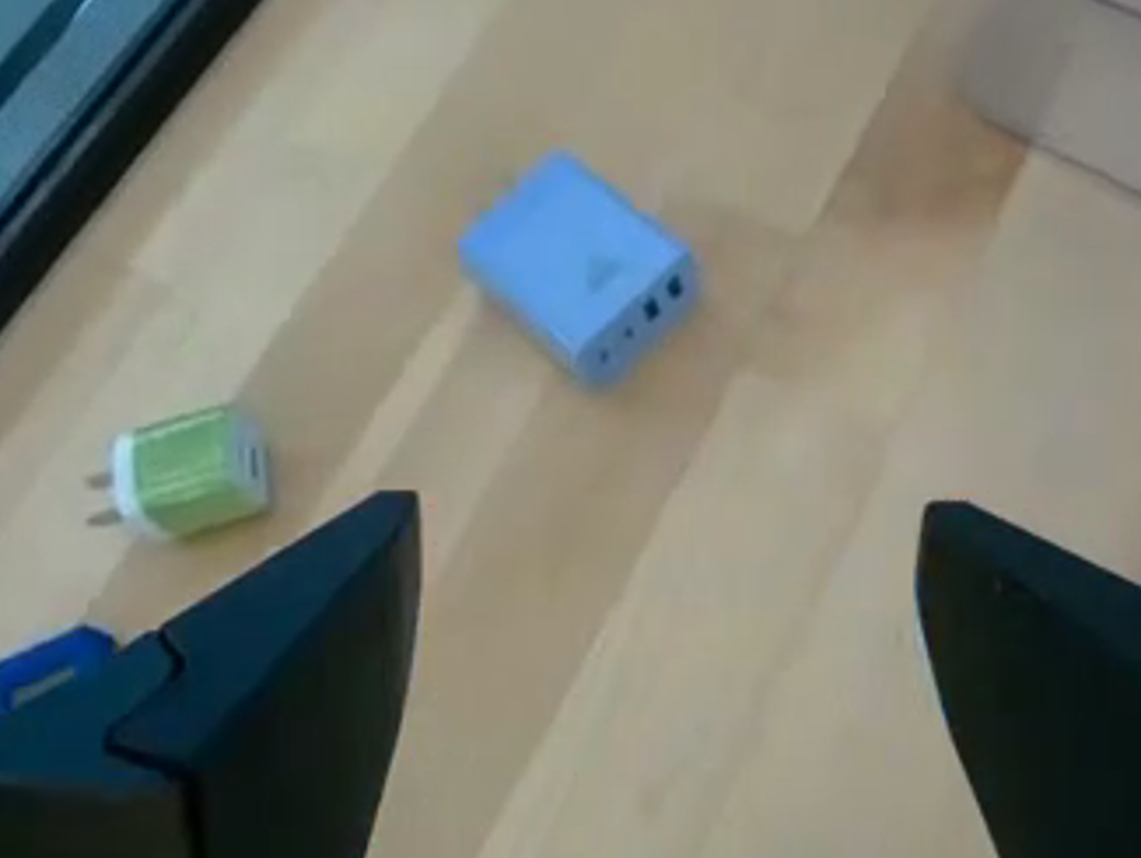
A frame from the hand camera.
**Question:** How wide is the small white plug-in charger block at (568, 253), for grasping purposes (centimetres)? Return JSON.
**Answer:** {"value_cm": 6.1}

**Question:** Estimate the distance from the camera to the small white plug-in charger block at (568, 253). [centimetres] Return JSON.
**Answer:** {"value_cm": 32.2}

